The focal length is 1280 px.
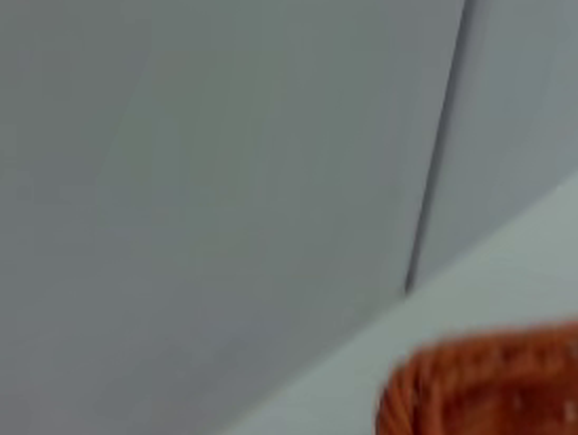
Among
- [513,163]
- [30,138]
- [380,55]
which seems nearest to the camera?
[30,138]

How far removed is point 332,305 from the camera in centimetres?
43.8

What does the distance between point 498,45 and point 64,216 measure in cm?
18.4

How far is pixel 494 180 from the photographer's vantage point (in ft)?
1.595

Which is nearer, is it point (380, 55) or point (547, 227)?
point (380, 55)

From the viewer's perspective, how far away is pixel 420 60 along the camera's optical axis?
385 mm

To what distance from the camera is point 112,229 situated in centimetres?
31.2

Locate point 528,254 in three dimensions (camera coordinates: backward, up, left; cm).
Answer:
(-50.7, -1.4, -9.0)

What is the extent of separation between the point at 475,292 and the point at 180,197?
190mm

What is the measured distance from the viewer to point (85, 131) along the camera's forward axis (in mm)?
279

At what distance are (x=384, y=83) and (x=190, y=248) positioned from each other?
7.8 cm

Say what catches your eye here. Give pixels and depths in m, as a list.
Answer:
- grey wall [7, 68]: 0.246 m

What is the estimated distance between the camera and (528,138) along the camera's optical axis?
0.488 metres

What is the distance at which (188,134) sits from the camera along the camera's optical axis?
0.314 meters

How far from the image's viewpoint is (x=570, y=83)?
488 mm

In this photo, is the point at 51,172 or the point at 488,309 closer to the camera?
the point at 51,172

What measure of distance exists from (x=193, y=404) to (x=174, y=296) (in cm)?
5.9

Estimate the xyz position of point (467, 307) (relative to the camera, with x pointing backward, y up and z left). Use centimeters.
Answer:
(-48.4, -3.3, -6.4)
